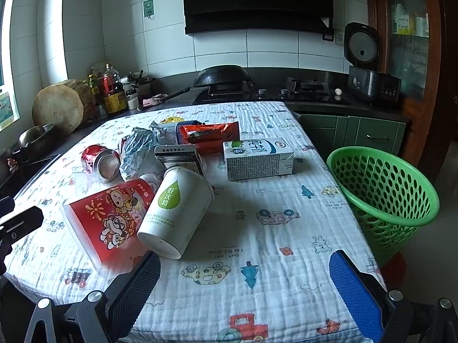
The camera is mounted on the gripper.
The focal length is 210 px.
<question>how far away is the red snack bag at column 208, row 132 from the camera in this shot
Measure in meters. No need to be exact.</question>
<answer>0.34 m</answer>
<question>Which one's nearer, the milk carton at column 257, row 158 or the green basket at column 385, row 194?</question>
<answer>The milk carton</answer>
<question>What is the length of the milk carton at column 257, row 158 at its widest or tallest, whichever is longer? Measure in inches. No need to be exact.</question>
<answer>4 in</answer>
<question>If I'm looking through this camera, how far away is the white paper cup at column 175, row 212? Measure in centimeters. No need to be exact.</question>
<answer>20 cm</answer>
